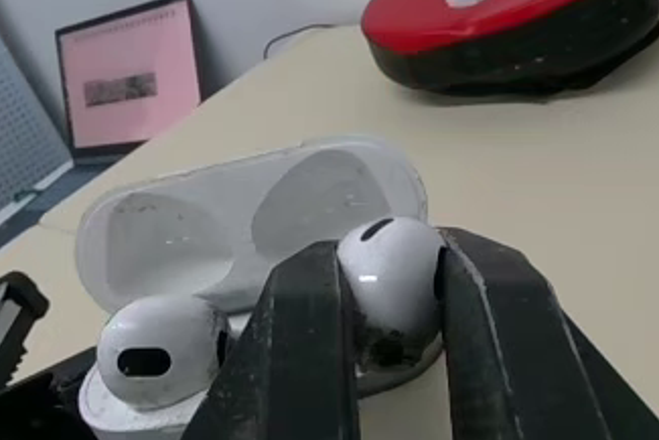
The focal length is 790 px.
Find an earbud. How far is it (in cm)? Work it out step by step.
Position in the image: (161, 347)
Opposite edges: (163, 297), (163, 406)
Size in pixels = 406 - 297 = 109 px
True size ≈ 1.6 cm
Depth = focal length * true size / size in pixels = 790 * 1.6 / 109 = 11.6 cm
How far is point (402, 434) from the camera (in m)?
0.102
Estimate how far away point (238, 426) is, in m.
0.064
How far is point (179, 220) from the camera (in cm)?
12.6
